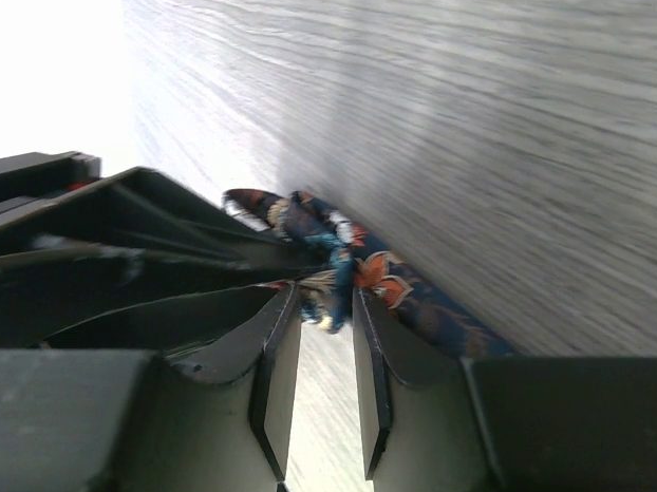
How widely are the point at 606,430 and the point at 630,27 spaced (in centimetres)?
7.8

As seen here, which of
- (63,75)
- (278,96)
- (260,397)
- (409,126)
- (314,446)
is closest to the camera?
(260,397)

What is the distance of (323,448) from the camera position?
218mm

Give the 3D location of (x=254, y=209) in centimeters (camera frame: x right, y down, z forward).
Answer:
(-3.4, -1.7, 18.8)

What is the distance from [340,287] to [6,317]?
9.7 cm

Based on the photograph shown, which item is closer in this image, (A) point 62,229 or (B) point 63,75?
(A) point 62,229

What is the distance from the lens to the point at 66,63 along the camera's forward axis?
0.472 metres

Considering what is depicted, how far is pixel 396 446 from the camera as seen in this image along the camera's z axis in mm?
58

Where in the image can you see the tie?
[390,281]

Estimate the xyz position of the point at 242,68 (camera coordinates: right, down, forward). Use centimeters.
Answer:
(-4.6, -9.5, 22.0)

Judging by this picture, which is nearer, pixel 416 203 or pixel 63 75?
pixel 416 203

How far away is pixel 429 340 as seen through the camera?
0.116 m

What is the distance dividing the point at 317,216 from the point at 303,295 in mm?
33

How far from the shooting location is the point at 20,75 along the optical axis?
45.8 centimetres

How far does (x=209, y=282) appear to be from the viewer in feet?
0.392

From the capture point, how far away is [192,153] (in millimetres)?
324

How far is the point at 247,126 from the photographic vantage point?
22.8 centimetres
